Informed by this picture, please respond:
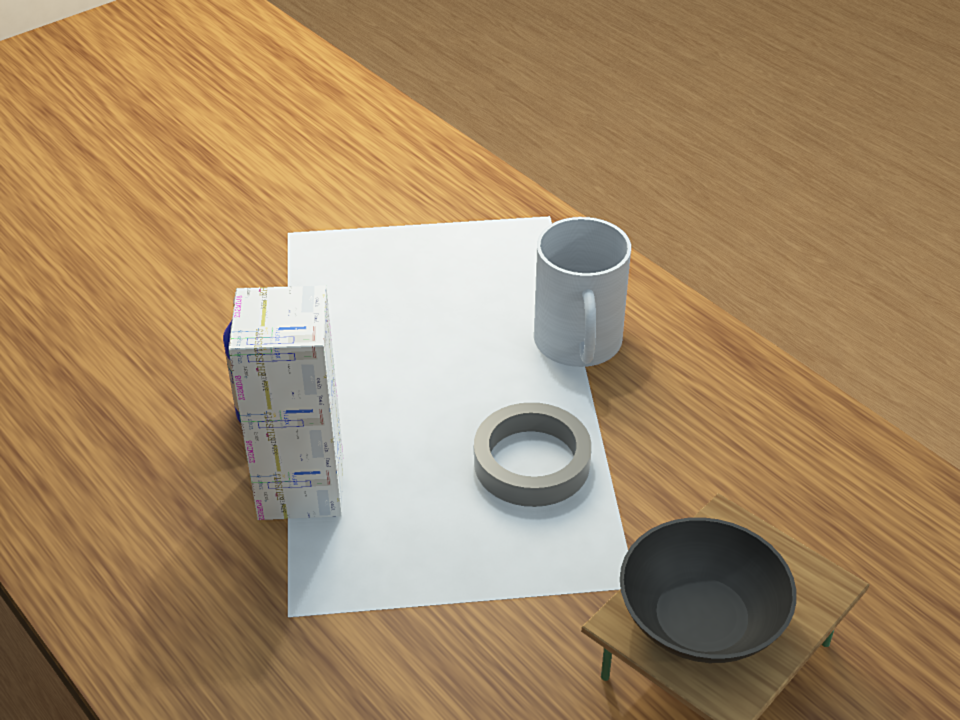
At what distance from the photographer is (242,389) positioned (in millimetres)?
1043

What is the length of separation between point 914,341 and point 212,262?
4.404 feet

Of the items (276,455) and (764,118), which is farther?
(764,118)

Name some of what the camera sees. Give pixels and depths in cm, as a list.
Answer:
- box (288,400): 105.4 cm
- mug (581,301): 123.1 cm

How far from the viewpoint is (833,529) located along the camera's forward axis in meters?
1.141

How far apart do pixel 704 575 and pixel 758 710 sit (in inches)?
4.51

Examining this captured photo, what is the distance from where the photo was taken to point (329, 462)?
1.104 m

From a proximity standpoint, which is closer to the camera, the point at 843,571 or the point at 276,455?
the point at 843,571

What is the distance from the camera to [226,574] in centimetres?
110.7

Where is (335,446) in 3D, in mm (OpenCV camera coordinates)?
(-117, 70, 1105)

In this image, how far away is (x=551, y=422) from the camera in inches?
47.63

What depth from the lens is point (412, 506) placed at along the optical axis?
1.159 meters

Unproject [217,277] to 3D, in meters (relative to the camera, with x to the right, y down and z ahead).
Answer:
(-0.266, -0.084, 1.384)

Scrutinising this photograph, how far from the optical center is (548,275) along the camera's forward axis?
123.0 centimetres

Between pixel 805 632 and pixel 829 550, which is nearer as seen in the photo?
pixel 805 632

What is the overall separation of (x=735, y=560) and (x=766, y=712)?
116mm

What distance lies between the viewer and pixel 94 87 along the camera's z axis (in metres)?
1.648

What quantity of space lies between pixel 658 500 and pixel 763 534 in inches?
5.32
